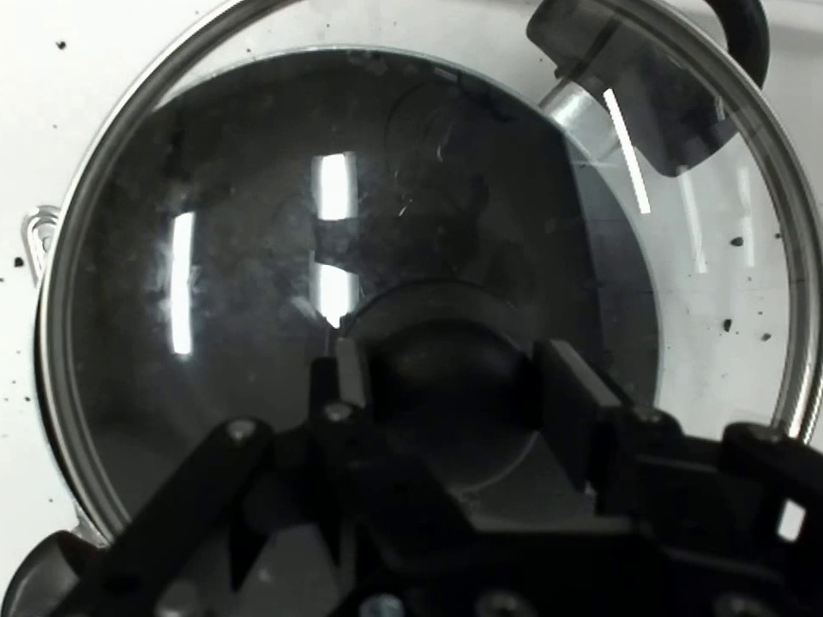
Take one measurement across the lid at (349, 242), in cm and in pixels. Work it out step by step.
Real size ≈ 24.5 cm
Opposite edges: (44, 286), (803, 179)
Size in pixels = √((803 - 44)² + (286 - 179)²) = 767 px
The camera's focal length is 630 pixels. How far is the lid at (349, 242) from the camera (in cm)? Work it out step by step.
Distance = focal length · real size / size in pixels = 630 · 24.5 / 767 = 20.1 cm
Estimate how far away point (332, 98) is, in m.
0.200
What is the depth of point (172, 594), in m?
0.084
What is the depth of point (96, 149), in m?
0.202
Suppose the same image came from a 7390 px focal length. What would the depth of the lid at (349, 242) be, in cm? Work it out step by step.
Distance = focal length · real size / size in pixels = 7390 · 24.5 / 767 = 236.1 cm
